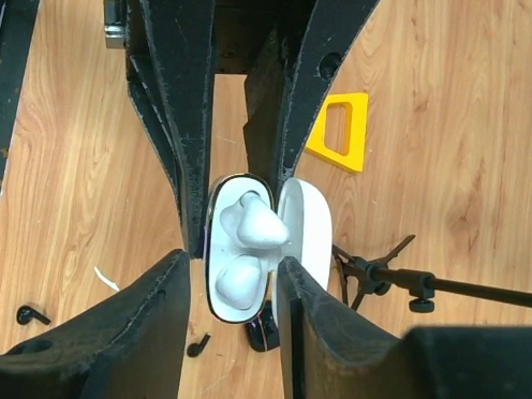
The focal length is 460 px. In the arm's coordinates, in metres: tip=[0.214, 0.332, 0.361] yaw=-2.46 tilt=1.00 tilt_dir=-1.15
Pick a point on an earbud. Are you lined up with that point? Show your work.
Earbud: pixel (253, 225)
Where the gripper would land if lowered straight down: (226, 262)
Gap right in the picture ≈ 0.004 m
Gap up in the picture ≈ 0.012 m
Picture right, in the arm's axes = (cos(yaw), sin(yaw)) = (cos(-2.46), sin(-2.46)) = (-0.777, -0.630)
Picture up, in the arm's axes = (-sin(yaw), cos(yaw)) = (0.630, -0.777)
Move = gap right · picture right + gap up · picture up = 0.004 · (-0.777, -0.630) + 0.012 · (0.630, -0.777) = (0.004, -0.012) m
Goal = tip + move = (0.214, 0.332) + (0.004, -0.012) = (0.218, 0.320) m
Distance to move = √(0.004² + (-0.012)²) = 0.013 m
Lined up (within 0.02 m)? 0.013 < 0.02, so yes
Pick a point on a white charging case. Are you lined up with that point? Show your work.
White charging case: pixel (304, 212)
Where the gripper would land if lowered straight down: (226, 262)
Gap right in the picture ≈ 0.019 m
Gap up in the picture ≈ 0.015 m
Picture right, in the arm's axes = (cos(yaw), sin(yaw)) = (cos(-2.46), sin(-2.46)) = (-0.777, -0.630)
Picture up, in the arm's axes = (-sin(yaw), cos(yaw)) = (0.630, -0.777)
Move = gap right · picture right + gap up · picture up = 0.019 · (-0.777, -0.630) + 0.015 · (0.630, -0.777) = (-0.005, -0.024) m
Goal = tip + move = (0.214, 0.332) + (-0.005, -0.024) = (0.209, 0.308) m
Distance to move = √((-0.005)² + (-0.024)²) = 0.025 m
Lined up (within 0.02 m)? 0.025 ≥ 0.02, so no
